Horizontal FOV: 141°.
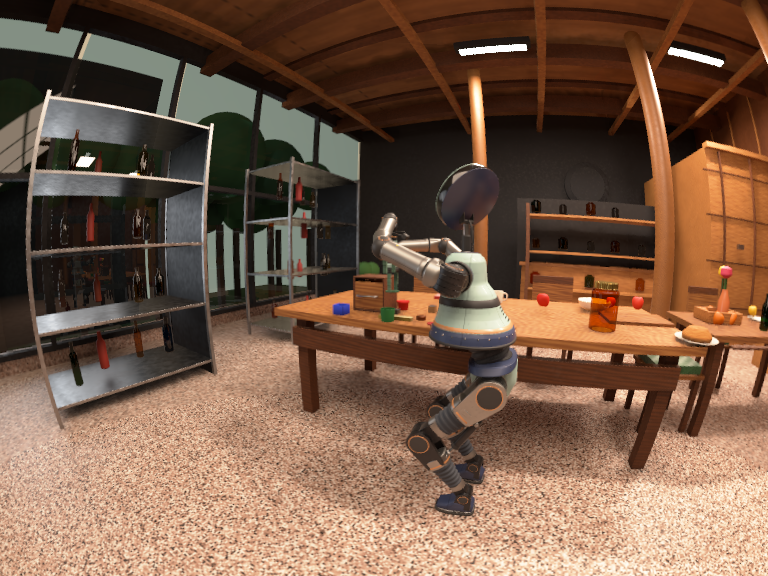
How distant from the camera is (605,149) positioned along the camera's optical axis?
543.6 cm

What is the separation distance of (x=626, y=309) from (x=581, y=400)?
0.824m

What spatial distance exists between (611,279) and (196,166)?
609.8 centimetres

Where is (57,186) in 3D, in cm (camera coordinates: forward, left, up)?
(141.6, 261.3, 81.2)

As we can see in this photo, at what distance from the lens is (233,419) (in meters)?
1.914

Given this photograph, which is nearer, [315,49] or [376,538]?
[376,538]

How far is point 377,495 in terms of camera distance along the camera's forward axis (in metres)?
1.304

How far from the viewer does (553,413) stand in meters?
1.979

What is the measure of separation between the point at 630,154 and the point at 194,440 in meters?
8.767

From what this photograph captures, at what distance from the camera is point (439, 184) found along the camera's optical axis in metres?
7.320

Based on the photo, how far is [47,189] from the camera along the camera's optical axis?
1.392m

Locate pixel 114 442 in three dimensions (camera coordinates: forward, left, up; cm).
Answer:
(132.0, 175.8, -100.8)

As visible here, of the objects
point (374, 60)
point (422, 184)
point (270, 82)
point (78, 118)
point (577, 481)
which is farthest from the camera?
point (422, 184)

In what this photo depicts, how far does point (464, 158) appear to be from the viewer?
6963 mm

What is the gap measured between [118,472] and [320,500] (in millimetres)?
1200

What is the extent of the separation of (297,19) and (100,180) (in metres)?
2.919

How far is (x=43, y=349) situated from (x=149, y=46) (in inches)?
162.88

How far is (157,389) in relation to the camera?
2.161 meters

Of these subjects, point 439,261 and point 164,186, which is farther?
point 164,186

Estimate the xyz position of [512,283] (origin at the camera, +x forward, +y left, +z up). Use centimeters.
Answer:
(684.3, -298.2, 10.4)

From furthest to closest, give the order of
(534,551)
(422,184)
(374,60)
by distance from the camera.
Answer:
(422,184) → (374,60) → (534,551)

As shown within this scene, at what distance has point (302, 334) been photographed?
1994mm

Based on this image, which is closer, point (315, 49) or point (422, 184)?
point (315, 49)
